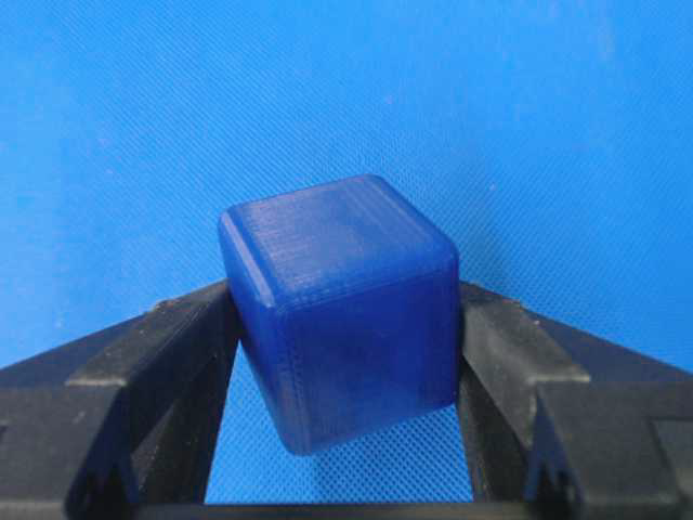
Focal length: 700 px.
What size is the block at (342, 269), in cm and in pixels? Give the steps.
Real size ≈ 4.9 cm
Edge pixels: (321, 184), (381, 428)
Size in the image = √((381 - 321)² + (428 - 184)²) = 251 px
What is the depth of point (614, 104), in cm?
20.0
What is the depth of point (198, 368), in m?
0.125
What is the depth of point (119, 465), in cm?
9.0
